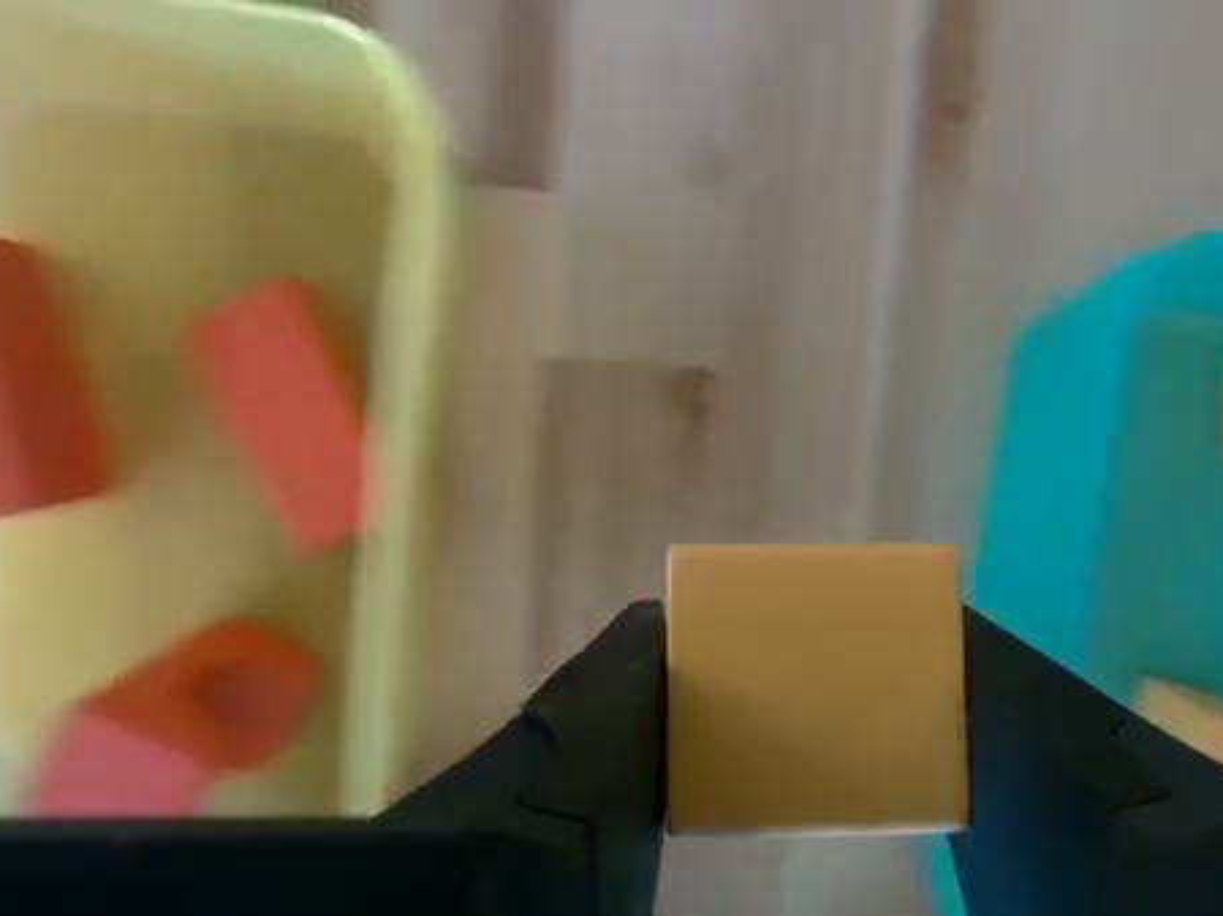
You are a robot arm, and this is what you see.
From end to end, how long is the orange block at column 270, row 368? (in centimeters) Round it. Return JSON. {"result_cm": 6}
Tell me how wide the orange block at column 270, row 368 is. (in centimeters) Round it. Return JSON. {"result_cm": 3}
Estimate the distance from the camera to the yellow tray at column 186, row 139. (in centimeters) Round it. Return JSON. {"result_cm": 21}
